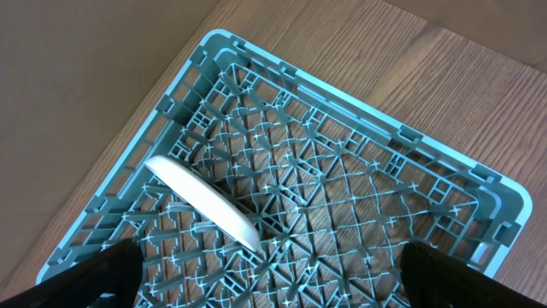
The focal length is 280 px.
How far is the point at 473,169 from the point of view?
0.320 meters

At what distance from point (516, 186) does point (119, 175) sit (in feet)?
1.812

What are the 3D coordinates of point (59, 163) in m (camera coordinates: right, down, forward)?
(-0.384, 0.020, 0.498)

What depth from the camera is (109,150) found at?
0.563m

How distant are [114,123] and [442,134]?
0.591 meters

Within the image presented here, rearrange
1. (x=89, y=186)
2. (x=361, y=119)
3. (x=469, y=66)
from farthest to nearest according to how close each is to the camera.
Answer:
(x=89, y=186) → (x=469, y=66) → (x=361, y=119)

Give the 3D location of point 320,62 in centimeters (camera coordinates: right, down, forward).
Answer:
(8.8, -16.4, 50.0)

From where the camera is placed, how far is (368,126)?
0.396 m

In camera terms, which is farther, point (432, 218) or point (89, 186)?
point (89, 186)

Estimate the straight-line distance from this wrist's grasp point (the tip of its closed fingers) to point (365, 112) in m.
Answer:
0.308

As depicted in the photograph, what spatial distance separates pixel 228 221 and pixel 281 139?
0.198 meters

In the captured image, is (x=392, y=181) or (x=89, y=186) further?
(x=89, y=186)

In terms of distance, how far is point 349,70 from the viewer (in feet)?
1.590

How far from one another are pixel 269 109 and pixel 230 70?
105 mm

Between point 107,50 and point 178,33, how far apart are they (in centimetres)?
14.6

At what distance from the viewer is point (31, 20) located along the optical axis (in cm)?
33.8

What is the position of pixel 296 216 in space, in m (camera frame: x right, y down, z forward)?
(0.040, 0.104, 0.449)

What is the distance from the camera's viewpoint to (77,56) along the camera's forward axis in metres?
0.410

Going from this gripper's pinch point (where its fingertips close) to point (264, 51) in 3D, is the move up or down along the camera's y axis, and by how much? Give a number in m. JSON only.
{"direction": "up", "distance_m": 0.184}

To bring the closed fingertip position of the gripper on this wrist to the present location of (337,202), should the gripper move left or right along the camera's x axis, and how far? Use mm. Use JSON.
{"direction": "right", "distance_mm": 105}

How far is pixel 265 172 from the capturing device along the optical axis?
1.560ft

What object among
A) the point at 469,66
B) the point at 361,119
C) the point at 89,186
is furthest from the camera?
the point at 89,186

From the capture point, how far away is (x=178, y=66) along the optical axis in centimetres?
56.8

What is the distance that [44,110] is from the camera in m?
0.418

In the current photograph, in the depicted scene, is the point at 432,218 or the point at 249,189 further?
the point at 249,189

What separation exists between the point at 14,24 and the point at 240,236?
1.207 feet

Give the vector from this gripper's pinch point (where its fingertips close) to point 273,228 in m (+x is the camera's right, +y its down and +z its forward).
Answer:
(0.005, 0.088, 0.355)
